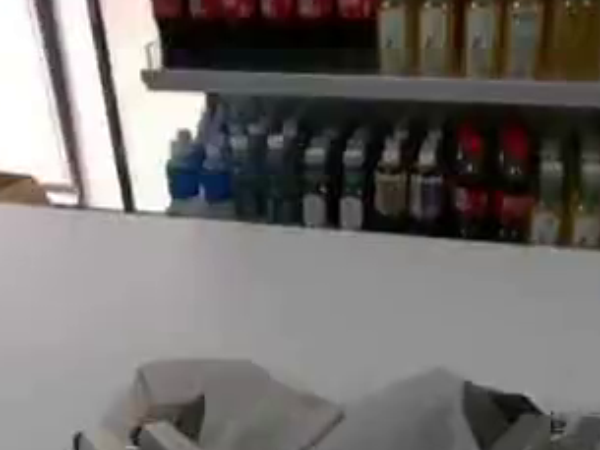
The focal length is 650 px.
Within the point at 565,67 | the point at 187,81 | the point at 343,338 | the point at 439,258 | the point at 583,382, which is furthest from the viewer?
the point at 187,81

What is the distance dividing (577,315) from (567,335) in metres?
0.020

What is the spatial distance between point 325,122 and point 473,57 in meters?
0.385

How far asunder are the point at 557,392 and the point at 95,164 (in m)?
2.124

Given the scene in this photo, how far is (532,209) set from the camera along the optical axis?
1.169m

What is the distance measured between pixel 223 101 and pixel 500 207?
0.726m

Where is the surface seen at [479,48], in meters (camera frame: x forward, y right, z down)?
(1.108, 0.303, -0.297)

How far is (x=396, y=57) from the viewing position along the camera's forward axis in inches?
45.50

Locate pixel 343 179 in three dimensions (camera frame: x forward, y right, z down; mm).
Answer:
(1279, 86, -86)

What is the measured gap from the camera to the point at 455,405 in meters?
0.282

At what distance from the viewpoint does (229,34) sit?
4.086 feet

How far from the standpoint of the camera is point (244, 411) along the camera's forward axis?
28.0 centimetres

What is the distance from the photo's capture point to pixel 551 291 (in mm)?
362

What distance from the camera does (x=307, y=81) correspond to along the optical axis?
46.67 inches

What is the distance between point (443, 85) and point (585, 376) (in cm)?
88.5

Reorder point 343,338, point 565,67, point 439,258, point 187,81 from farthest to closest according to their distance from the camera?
1. point 187,81
2. point 565,67
3. point 439,258
4. point 343,338

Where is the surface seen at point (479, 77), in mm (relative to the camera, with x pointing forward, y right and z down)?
(1119, 307, -250)

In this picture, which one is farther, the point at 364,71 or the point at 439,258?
the point at 364,71

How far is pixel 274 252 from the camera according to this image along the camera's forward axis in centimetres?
42.1

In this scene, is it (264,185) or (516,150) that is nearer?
(516,150)

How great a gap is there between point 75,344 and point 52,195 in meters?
2.151

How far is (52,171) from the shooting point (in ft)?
7.658

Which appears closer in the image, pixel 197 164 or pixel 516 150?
pixel 516 150
